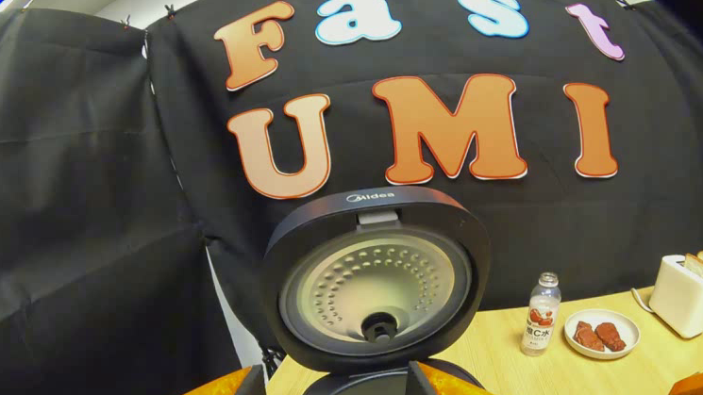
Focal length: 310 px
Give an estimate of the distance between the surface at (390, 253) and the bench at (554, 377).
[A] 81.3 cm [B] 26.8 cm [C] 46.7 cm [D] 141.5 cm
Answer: [C]
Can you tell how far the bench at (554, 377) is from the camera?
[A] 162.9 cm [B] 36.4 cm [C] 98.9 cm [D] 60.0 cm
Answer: [B]
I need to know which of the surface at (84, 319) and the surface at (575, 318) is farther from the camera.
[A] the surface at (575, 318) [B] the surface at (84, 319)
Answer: [A]
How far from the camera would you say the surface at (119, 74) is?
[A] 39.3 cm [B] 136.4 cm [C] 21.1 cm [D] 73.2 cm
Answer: [D]
